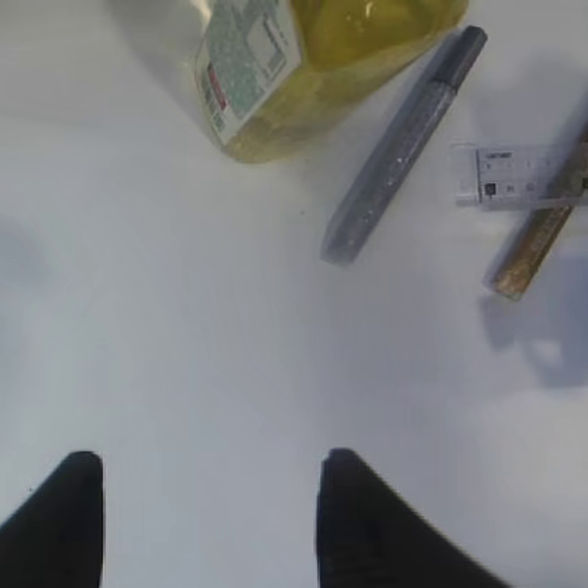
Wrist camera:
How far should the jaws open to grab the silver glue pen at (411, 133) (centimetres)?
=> 1.9
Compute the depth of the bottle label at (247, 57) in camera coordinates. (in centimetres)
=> 23.7
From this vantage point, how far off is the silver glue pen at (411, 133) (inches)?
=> 12.9
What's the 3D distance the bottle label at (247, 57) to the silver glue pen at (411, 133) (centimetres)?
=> 12.3
